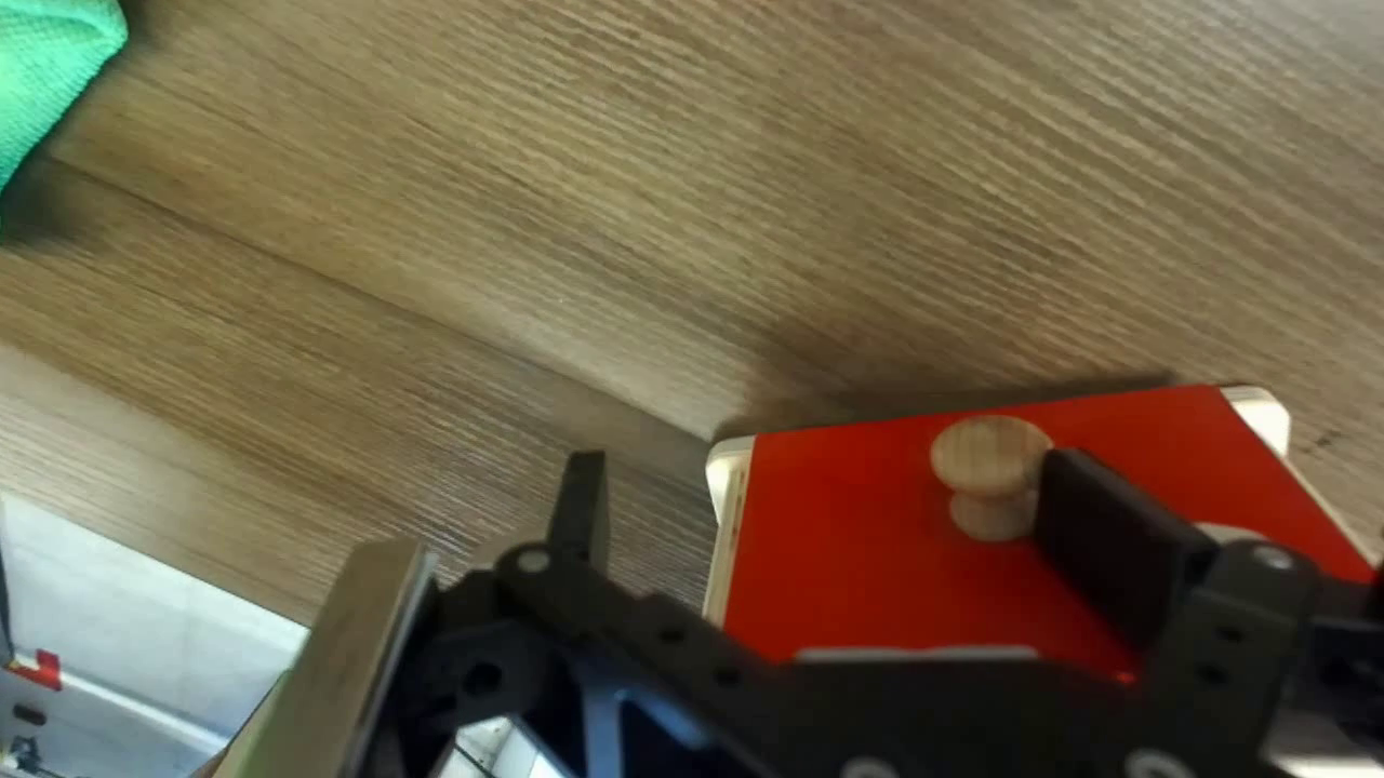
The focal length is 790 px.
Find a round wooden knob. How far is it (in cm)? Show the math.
Position in the image: (992, 459)
Endpoints: (968, 535), (1000, 415)
Size in the image = sqrt((1000 - 968)^2 + (535 - 415)^2) = 124 px
Physical size: about 2.8 cm
Depth = focal length * physical size / size in the image = 790 * 2.8 / 124 = 17.8 cm
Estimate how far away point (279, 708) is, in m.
0.085
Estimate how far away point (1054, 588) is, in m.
0.153
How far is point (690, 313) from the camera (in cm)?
22.1
